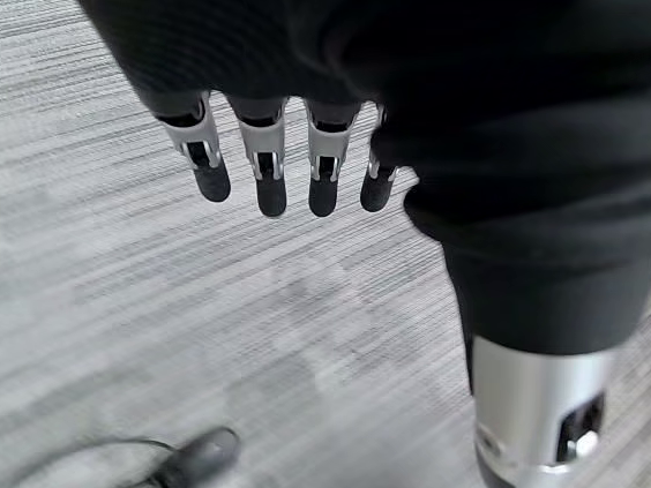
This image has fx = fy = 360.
From where the picture was taken, the spot at (480, 462) is about 7.9 cm away.
The spot at (641, 98) is at a depth of 4.5 cm.
The distance between the lens and the spot at (57, 348) is 49.0 cm.
